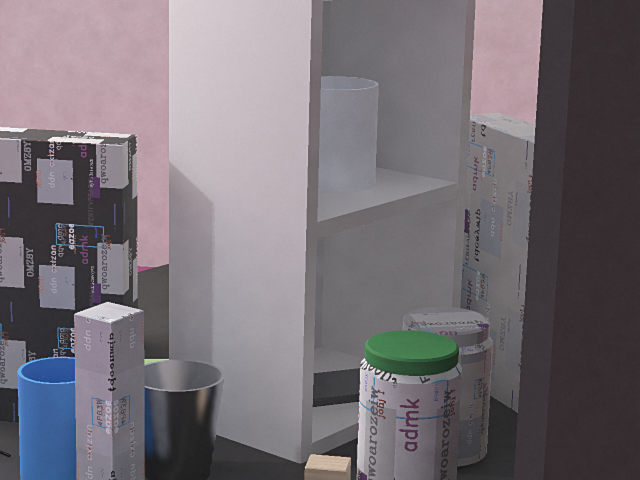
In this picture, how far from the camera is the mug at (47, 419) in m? about 1.36 m
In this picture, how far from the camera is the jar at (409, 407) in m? about 1.32 m
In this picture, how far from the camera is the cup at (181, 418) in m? about 1.38 m
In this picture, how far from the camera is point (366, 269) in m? about 1.68 m
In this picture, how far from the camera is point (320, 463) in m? about 1.36 m
